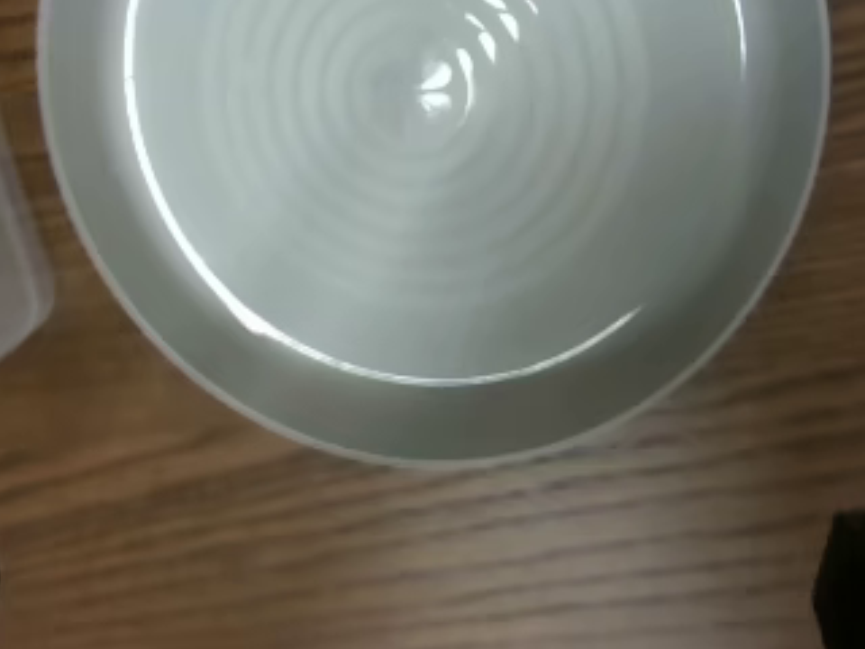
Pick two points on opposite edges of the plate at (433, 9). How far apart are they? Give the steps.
True size ≈ 18.9 cm
Edge pixels: (44, 110), (825, 110)
Size in pixels = 825 - 44 = 781 px
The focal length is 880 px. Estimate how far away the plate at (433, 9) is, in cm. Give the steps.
Distance from the camera = focal length × true size / size in pixels = 880 × 18.9 / 781 = 21.3 cm
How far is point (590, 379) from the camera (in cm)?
22.2
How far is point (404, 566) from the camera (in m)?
0.25
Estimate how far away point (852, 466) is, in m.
0.21
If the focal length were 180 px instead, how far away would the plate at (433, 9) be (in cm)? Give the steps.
Distance from the camera = focal length × true size / size in pixels = 180 × 18.9 / 781 = 4.4 cm
